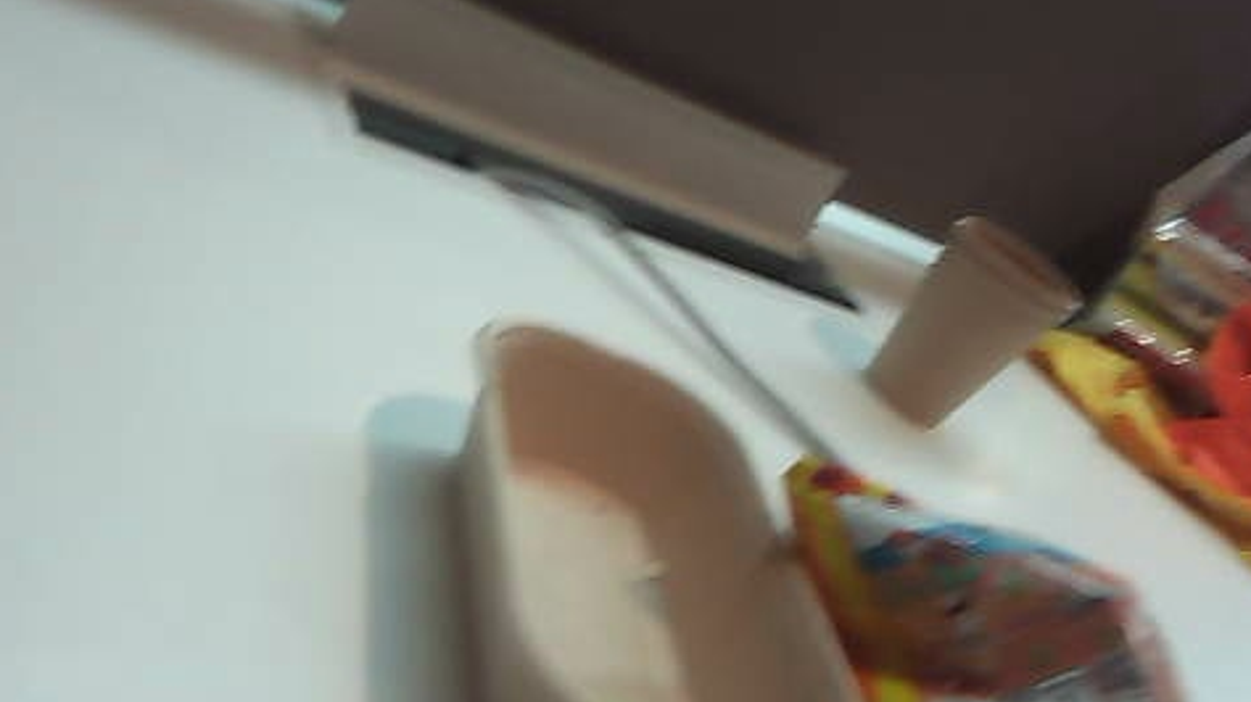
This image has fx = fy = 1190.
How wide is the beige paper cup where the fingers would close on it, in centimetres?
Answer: 6.3 cm
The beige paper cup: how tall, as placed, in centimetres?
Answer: 10.2 cm
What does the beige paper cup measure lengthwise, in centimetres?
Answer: 11.9 cm
